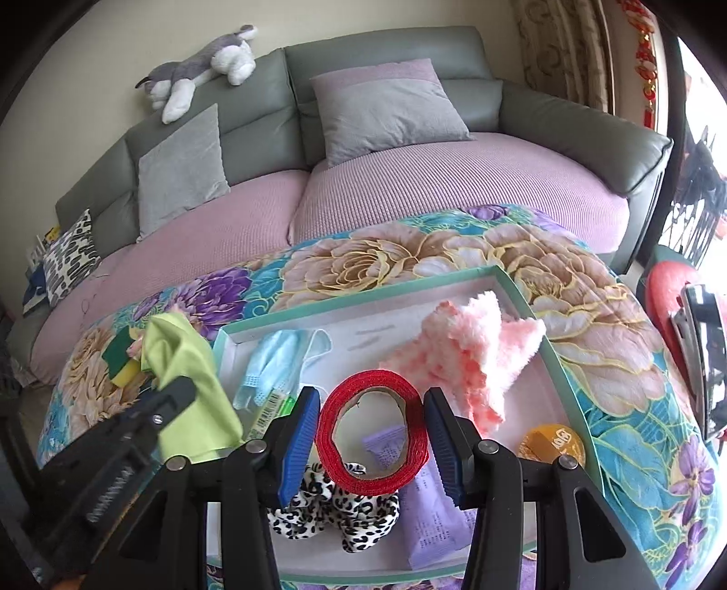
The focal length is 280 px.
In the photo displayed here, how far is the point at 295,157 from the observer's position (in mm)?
807

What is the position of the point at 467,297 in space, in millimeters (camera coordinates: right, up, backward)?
(95, 23, -256)

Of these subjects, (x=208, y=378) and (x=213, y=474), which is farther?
(x=208, y=378)

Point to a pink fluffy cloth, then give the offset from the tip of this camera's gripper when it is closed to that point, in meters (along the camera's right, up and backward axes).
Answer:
(473, 359), offset (0.061, 0.014, -0.027)

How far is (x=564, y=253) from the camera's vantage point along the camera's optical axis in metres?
0.27

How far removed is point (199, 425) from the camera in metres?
0.14

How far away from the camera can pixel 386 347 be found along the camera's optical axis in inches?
9.56

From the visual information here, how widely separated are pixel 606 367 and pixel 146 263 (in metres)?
0.87

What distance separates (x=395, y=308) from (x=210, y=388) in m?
0.17

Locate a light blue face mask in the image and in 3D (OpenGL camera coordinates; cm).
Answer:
[282, 359], at (-7.1, -3.2, -22.3)

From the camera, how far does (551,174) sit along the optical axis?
44.2cm

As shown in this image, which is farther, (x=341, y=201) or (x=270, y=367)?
(x=341, y=201)

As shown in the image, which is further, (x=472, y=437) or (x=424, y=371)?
(x=424, y=371)

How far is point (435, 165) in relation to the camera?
1.675 ft

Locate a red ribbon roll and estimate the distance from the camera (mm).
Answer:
(375, 436), 181 mm

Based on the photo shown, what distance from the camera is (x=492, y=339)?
6.07 inches

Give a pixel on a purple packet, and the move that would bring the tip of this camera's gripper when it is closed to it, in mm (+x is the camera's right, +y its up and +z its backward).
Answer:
(427, 522), offset (34, -83, -1)

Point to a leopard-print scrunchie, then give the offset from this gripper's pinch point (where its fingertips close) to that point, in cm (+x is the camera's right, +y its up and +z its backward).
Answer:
(336, 504), offset (-1.9, -7.0, -0.7)

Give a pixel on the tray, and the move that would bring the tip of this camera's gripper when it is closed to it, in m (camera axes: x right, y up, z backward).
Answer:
(364, 295), offset (-0.005, 0.059, -0.126)

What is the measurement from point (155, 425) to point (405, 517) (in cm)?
15.2

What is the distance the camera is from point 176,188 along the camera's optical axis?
659 millimetres

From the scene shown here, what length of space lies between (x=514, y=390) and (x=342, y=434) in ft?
0.45

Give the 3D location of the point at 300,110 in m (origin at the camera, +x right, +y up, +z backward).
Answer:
(-0.234, 0.725, -0.740)
